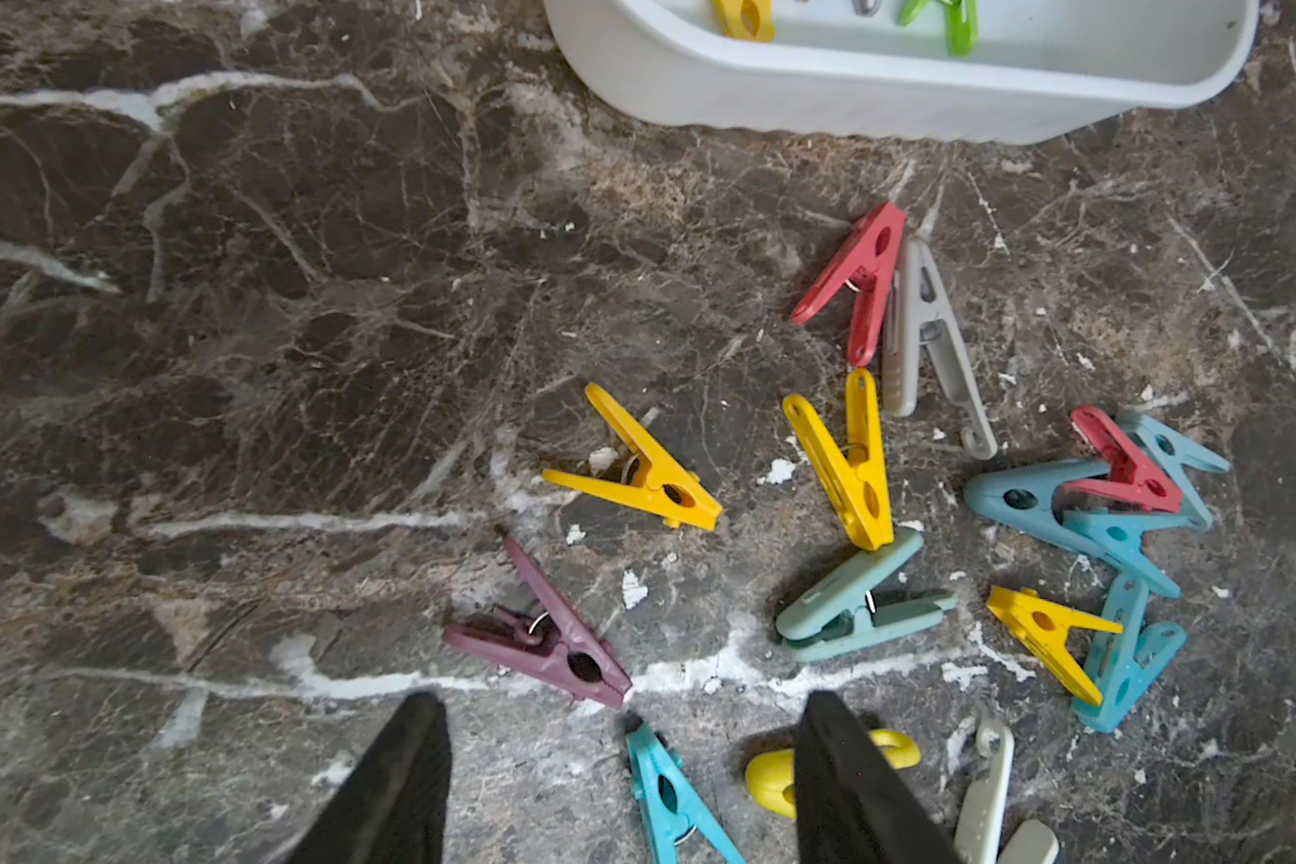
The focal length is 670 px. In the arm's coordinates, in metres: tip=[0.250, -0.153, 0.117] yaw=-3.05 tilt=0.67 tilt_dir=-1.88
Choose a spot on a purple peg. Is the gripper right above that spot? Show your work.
Purple peg: at (549, 638)
Where the gripper would land: (510, 589)
Gap right in the picture ~ 0.010 m
Gap up in the picture ~ -0.012 m
Picture right, in the arm's axes = (cos(yaw), sin(yaw)) = (cos(-3.05), sin(-3.05)) = (-0.996, -0.091)
Picture up, in the arm's axes = (-sin(yaw), cos(yaw)) = (0.091, -0.996)
Move = gap right * picture right + gap up * picture up = 0.010 * (-0.996, -0.091) + (-0.012) * (0.091, -0.996) = (-0.011, 0.011) m
New position = tip + move = (0.250, -0.153) + (-0.011, 0.011) = (0.239, -0.142) m
Distance to move = sqrt((-0.011)**2 + 0.011**2) = 0.016 m
Lined up (within 0.02 m)? 0.016 < 0.02, so yes
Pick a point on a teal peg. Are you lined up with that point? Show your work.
Teal peg: at (680, 810)
Where the gripper would land: (510, 589)
Gap right in the picture ~ 0.049 m
Gap up in the picture ~ -0.060 m
Picture right, in the arm's axes = (cos(yaw), sin(yaw)) = (cos(-3.05), sin(-3.05)) = (-0.996, -0.091)
Picture up, in the arm's axes = (-sin(yaw), cos(yaw)) = (0.091, -0.996)
Move = gap right * picture right + gap up * picture up = 0.049 * (-0.996, -0.091) + (-0.060) * (0.091, -0.996) = (-0.054, 0.055) m
New position = tip + move = (0.250, -0.153) + (-0.054, 0.055) = (0.196, -0.098) m
Distance to move = sqrt((-0.054)**2 + 0.055**2) = 0.077 m
Lined up (within 0.02 m)? 0.077 >= 0.02, so no
